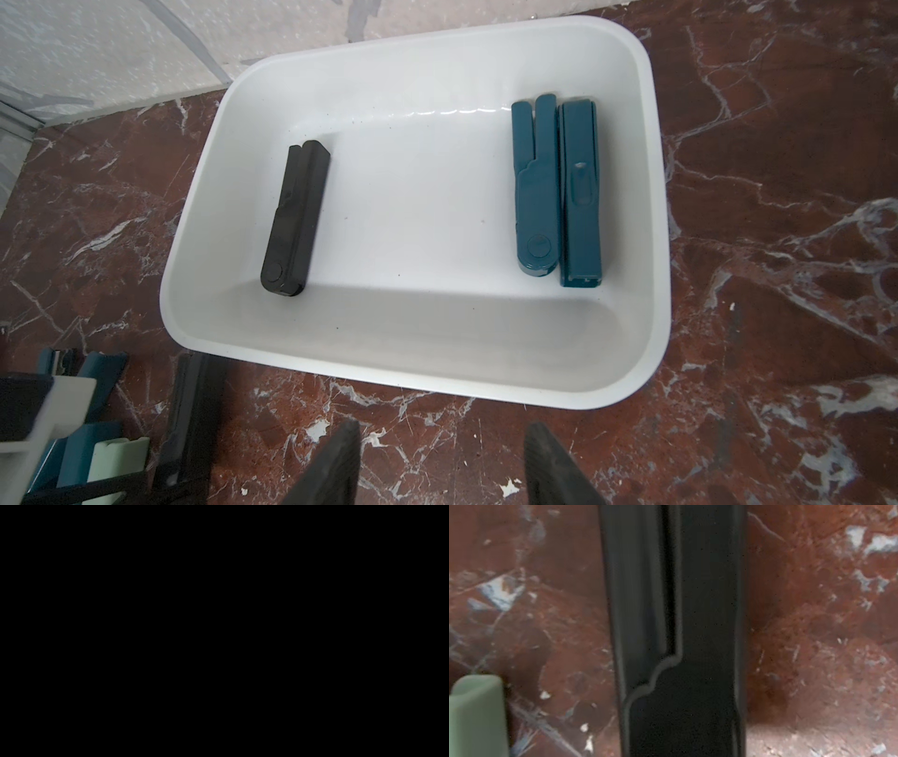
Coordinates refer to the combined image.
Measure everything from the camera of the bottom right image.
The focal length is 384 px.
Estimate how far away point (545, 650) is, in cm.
11.8
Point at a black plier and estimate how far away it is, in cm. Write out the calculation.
Location: (679, 606)
Opposite edges: (614, 663), (743, 661)
Apparent size = √((743 − 614)² + (663 − 661)²) = 129 px
Real size ≈ 3.2 cm
Distance = focal length × real size ÷ apparent size = 384 × 3.2 ÷ 129 = 9.5 cm
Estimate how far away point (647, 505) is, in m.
0.090
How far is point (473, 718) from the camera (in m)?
0.103
